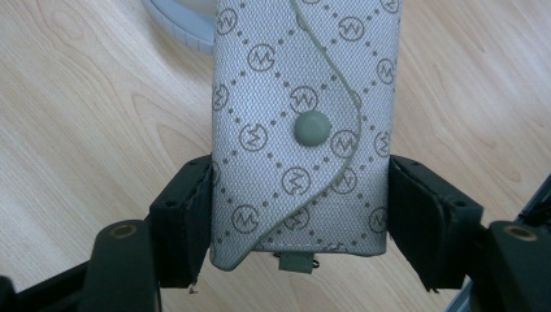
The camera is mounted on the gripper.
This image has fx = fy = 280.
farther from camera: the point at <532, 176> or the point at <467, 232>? the point at <532, 176>
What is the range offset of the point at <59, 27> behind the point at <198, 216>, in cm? 12.0 centimetres
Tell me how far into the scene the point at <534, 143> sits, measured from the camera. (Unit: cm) 27.7 centimetres
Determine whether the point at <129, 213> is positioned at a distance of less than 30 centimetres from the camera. yes
